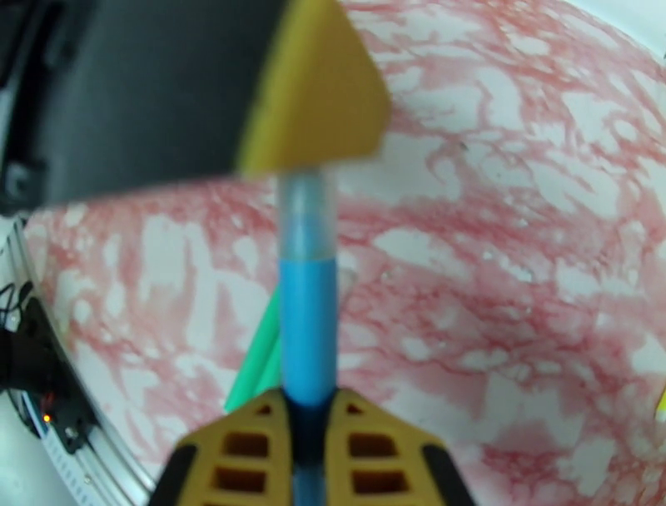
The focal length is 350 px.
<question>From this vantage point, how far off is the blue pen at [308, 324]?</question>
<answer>0.078 metres</answer>
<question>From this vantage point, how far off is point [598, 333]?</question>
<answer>0.160 metres</answer>
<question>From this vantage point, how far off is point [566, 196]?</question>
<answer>0.200 metres</answer>
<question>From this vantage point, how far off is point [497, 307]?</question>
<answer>0.191 metres</answer>
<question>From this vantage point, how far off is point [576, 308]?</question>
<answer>0.172 metres</answer>
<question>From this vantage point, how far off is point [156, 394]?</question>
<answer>0.229 metres</answer>
